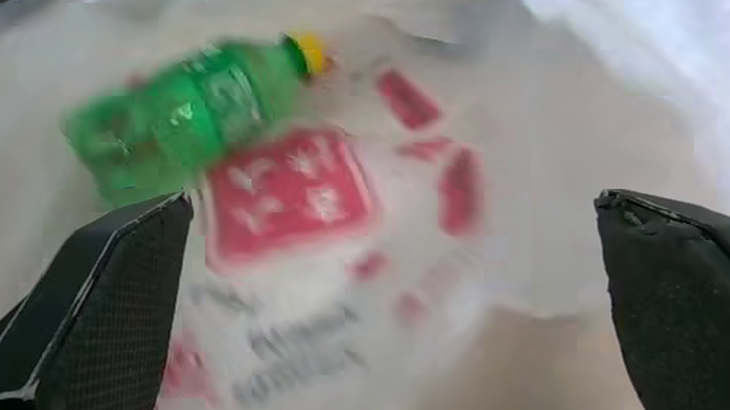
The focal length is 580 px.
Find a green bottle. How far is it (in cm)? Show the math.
Pixel: (178, 115)
Opposite edges: (179, 61), (223, 156)
Size in pixels = sqrt((223 - 179)^2 + (156 - 61)^2) = 105 px
True size ≈ 4.9 cm
Depth = focal length * true size / size in pixels = 580 * 4.9 / 105 = 27.1 cm
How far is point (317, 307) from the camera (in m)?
0.25
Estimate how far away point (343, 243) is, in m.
0.27
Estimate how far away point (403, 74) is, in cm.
32.2
